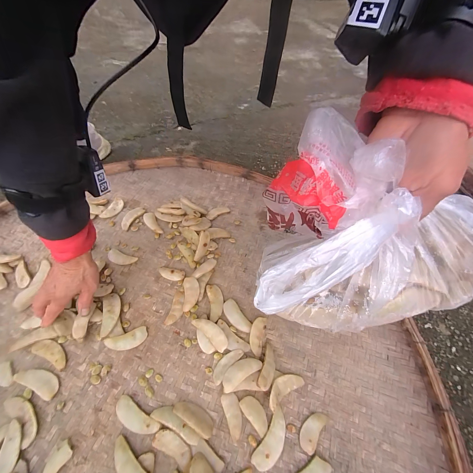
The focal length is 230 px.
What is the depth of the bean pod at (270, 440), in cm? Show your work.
Endpoints: (283, 414), (255, 468)
Actual size ~ 8.6 cm
Size in pixels = sqrt((283 - 255)**2 + (468 - 414)**2) = 61 px
Depth = focal length * actual size / size in pixels = 230 * 8.6 / 61 = 32.4 cm
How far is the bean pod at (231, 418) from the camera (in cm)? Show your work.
Endpoints: (224, 393), (237, 440)
Actual size ~ 7.2 cm
Size in pixels = sqrt((237 - 224)**2 + (440 - 393)**2) = 49 px
Depth = focal length * actual size / size in pixels = 230 * 7.2 / 49 = 33.8 cm
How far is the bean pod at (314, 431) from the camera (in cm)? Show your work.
Endpoints: (320, 412), (304, 451)
Actual size ~ 6.1 cm
Size in pixels = sqrt((320 - 304)**2 + (451 - 412)**2) = 42 px
Depth = focal length * actual size / size in pixels = 230 * 6.1 / 42 = 33.4 cm
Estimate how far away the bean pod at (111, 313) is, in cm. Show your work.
Endpoints: (110, 293), (106, 336)
Actual size ~ 7.6 cm
Size in pixels = sqrt((110 - 106)**2 + (336 - 293)**2) = 43 px
Depth = focal length * actual size / size in pixels = 230 * 7.6 / 43 = 40.7 cm
